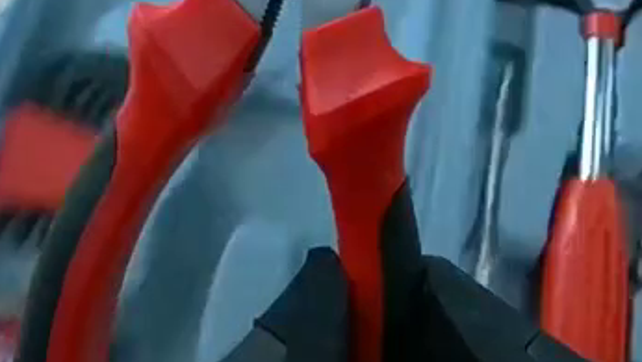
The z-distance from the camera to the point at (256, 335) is 75 mm.
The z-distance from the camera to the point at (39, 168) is 163 mm.
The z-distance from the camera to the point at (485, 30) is 175 mm.
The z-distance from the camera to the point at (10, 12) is 177 mm.
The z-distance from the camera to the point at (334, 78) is 80 mm.
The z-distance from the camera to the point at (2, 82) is 170 mm.
